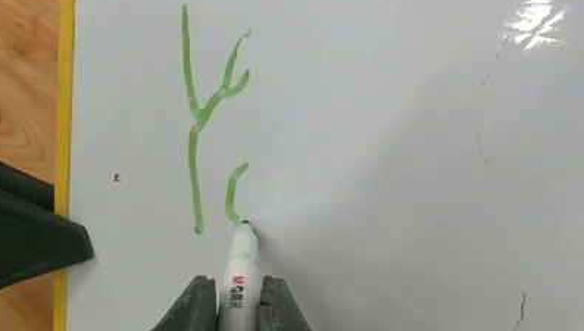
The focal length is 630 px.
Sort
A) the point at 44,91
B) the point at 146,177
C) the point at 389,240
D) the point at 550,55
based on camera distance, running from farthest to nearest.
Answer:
the point at 44,91 → the point at 146,177 → the point at 389,240 → the point at 550,55

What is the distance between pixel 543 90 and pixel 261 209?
0.083 meters

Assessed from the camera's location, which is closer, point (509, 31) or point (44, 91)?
point (509, 31)

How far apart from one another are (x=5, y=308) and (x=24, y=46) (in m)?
0.218

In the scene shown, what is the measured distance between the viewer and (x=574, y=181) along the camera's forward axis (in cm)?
16.0

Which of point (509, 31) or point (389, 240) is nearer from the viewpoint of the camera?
point (509, 31)

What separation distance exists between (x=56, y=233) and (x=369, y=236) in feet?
0.359

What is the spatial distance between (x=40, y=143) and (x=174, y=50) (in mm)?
261

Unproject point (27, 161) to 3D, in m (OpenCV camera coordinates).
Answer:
(-0.172, -0.003, 0.403)

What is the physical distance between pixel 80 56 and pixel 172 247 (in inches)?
2.63

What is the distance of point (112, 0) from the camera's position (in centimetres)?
18.7

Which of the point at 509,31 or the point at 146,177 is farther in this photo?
the point at 146,177

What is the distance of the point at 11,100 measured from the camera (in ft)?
1.437

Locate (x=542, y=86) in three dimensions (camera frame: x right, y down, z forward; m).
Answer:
(0.060, -0.019, 0.155)

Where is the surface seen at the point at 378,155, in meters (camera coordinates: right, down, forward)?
(0.023, -0.003, 0.173)

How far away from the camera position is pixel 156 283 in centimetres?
20.8

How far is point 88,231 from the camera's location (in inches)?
8.54

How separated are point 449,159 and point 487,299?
0.138 feet

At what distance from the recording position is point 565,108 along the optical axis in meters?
0.155

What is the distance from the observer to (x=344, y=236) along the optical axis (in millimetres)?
182

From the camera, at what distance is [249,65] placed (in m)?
0.179

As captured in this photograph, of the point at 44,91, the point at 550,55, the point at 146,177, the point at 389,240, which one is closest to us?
the point at 550,55

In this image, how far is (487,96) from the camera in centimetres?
16.0
